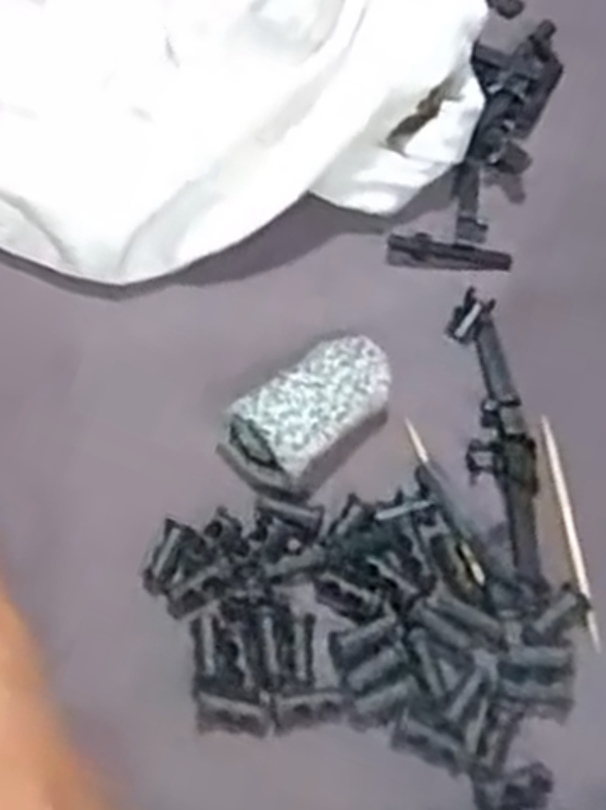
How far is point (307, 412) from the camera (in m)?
0.313
